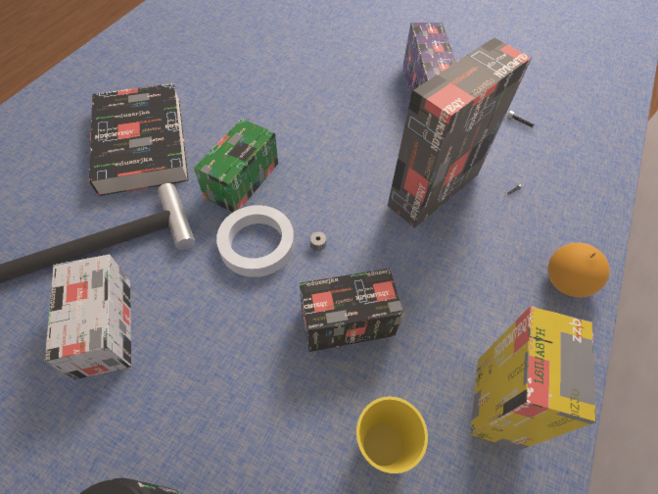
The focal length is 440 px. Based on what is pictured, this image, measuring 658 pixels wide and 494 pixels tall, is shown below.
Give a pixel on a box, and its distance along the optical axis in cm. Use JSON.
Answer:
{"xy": [89, 318], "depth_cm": 50.8}

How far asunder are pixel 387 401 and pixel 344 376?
9.6 cm

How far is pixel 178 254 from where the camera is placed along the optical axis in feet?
2.099

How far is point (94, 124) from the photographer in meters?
0.726

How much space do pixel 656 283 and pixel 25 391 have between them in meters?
1.113

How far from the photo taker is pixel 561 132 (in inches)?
31.21

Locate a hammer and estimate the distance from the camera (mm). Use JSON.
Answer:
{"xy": [69, 251], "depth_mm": 613}

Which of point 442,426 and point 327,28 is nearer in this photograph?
point 442,426

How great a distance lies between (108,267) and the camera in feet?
1.785

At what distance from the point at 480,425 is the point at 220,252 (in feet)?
1.293

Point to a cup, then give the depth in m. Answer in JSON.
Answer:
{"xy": [392, 434], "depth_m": 0.511}

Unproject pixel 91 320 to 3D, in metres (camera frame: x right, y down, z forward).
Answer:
(-0.271, 0.083, 0.507)

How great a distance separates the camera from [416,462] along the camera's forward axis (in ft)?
1.410

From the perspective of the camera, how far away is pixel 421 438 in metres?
0.450

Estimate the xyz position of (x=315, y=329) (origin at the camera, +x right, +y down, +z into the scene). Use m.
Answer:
(-0.015, 0.095, 0.506)

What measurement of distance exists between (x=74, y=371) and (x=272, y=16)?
0.808m

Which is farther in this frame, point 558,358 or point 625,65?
point 625,65

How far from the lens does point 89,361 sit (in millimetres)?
508

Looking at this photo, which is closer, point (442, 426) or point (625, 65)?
point (442, 426)

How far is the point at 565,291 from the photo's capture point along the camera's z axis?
59.1cm
